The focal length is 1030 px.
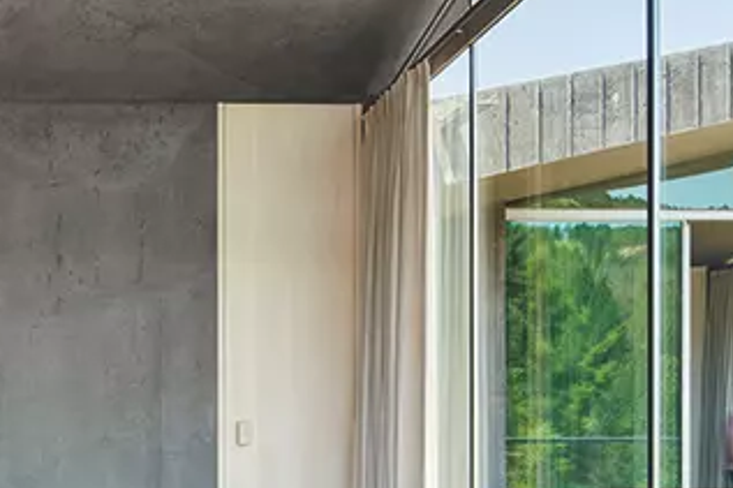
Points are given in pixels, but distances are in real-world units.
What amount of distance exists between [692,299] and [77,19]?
288cm

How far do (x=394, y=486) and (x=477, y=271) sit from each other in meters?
1.04

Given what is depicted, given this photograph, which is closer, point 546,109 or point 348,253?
point 546,109

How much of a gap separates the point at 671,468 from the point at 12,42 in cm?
335

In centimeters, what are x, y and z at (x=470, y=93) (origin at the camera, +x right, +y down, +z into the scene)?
(40, -60, 434)

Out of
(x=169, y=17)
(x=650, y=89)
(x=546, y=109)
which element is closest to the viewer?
(x=650, y=89)

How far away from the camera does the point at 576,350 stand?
3.63 meters

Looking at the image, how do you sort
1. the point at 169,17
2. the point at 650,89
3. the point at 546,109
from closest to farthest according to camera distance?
1. the point at 650,89
2. the point at 546,109
3. the point at 169,17

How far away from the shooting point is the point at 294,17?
4704 mm

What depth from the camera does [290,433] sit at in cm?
521

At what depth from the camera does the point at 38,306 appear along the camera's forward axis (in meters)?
5.01

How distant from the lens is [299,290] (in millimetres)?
5291

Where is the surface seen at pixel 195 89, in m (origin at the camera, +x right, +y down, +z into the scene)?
(-0.86, -0.78, 5.15)

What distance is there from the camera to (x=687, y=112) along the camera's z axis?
3057mm

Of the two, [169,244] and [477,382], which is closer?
[477,382]

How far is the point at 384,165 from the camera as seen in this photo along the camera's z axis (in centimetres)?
484

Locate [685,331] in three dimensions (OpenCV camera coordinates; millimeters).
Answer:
(883, 254, 3070)

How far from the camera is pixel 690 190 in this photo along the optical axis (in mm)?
3168

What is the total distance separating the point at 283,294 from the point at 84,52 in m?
1.55

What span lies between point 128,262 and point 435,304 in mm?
1641

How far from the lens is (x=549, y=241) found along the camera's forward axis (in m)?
3.86

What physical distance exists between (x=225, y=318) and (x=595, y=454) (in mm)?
2210

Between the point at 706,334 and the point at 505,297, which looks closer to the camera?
the point at 706,334
